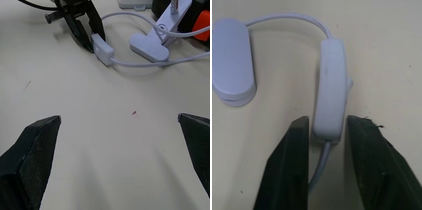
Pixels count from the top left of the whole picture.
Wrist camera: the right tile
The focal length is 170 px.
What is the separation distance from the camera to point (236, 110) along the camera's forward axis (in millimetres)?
113

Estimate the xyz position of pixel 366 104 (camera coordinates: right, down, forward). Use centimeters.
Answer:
(3.1, 0.0, 10.9)

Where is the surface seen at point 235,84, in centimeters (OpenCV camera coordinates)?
(-5.0, -1.3, 10.5)

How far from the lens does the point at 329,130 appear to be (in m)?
0.083

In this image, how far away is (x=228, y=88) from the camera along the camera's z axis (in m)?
0.103

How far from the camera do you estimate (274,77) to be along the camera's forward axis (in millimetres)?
123

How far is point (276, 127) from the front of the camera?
0.107m

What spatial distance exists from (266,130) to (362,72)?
0.075 metres

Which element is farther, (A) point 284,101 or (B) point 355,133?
(A) point 284,101

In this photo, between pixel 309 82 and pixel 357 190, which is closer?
pixel 357 190

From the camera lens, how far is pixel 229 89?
4.03 inches

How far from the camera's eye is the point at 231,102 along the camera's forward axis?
0.109 m

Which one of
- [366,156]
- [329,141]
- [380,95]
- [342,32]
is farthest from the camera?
[342,32]

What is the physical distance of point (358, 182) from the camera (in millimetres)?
75

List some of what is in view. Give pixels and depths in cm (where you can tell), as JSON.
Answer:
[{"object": "small white oblong inline switch", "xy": [329, 88], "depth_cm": 8.9}, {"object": "thin white cord", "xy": [292, 17]}]

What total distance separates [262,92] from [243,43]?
39mm

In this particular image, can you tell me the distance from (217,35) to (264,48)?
3.3cm
